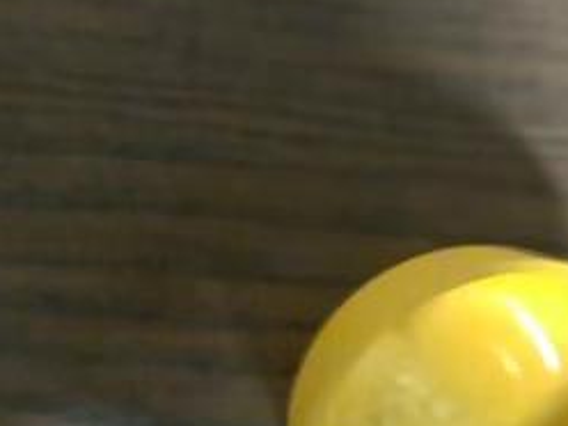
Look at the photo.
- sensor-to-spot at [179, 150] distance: 133 millimeters
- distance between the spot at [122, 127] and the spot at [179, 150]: 11 millimeters
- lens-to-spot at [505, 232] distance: 142 millimeters
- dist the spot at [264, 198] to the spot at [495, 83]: 49 millimeters
